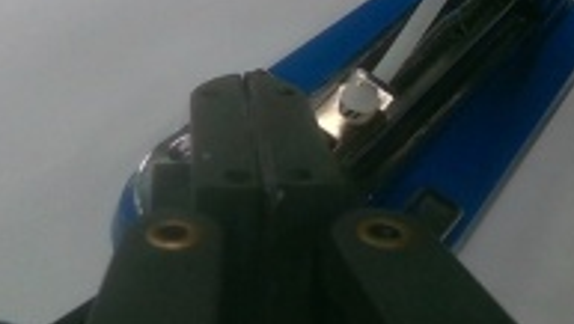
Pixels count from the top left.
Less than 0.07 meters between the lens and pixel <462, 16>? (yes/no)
No.
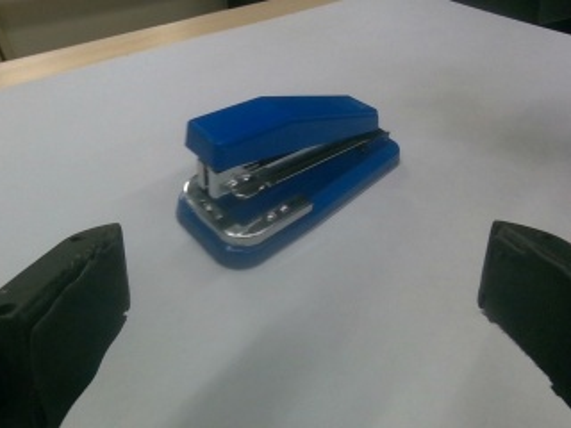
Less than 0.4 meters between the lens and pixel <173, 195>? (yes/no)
Yes.
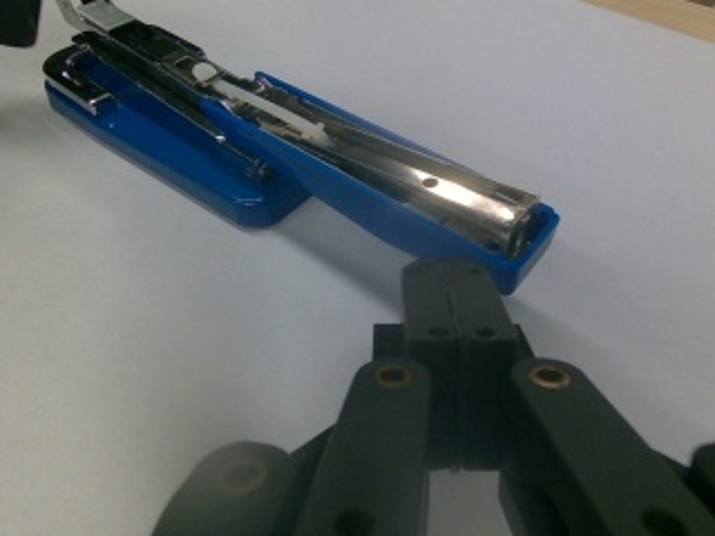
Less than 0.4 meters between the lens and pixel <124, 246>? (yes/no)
Yes.
